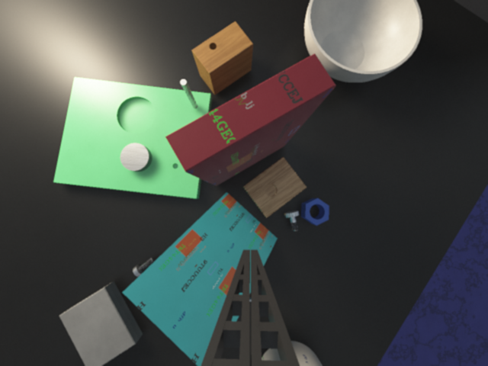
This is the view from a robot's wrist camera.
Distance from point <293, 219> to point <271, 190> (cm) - 4.9 cm
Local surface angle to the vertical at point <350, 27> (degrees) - 59 deg
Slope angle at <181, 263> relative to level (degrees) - 42 deg
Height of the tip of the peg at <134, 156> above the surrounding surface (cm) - 1.0 cm
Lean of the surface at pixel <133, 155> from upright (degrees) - 90 deg
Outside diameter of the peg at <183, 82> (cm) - 0.7 cm
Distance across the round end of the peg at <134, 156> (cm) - 3.8 cm
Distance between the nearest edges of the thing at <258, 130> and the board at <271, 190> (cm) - 1.4 cm
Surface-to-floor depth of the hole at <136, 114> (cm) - 0.6 cm
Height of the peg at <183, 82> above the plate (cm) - 5.4 cm
